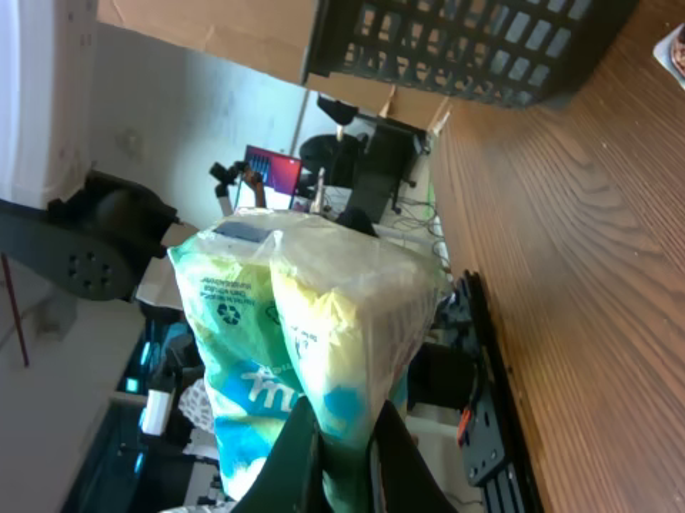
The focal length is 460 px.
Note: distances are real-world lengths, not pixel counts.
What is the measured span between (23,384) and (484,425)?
455.2 cm

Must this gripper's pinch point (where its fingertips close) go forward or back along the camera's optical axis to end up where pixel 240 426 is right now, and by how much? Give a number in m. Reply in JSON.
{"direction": "forward", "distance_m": 0.017}

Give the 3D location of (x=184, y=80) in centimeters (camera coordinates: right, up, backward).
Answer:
(-124.9, 140.2, -370.7)

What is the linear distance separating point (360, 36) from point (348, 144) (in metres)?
2.702

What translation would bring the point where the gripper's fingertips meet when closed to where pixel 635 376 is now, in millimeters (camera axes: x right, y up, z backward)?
(207, -52, -227)

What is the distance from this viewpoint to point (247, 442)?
11.3 centimetres

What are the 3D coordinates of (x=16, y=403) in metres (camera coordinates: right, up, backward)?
(-2.640, -1.198, -3.830)

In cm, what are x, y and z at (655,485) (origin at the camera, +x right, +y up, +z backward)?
(20.0, -14.6, -28.4)

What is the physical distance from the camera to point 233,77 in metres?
3.693

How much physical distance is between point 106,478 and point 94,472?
4.06 inches

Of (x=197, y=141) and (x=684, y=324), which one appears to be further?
(x=197, y=141)

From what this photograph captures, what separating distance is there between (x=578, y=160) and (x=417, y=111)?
51.4cm

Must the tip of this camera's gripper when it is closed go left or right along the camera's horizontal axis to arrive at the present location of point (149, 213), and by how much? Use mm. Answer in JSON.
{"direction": "left", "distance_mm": 161}

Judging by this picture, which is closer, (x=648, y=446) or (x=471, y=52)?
(x=648, y=446)

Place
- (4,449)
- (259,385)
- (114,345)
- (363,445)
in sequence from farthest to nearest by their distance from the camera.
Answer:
1. (114,345)
2. (4,449)
3. (259,385)
4. (363,445)

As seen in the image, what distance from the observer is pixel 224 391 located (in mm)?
110

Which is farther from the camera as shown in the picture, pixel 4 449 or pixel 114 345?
pixel 114 345

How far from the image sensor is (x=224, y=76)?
12.106 feet

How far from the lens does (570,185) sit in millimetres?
468

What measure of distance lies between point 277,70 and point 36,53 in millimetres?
577

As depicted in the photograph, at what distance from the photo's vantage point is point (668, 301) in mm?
312

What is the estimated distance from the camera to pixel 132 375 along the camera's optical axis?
4.403 meters

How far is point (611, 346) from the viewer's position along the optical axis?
35.2 centimetres

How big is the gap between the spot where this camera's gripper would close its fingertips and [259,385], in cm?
2.6

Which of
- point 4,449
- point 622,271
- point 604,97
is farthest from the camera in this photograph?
point 4,449

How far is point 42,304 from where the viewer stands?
14.123 ft

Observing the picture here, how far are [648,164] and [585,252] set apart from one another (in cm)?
9.1
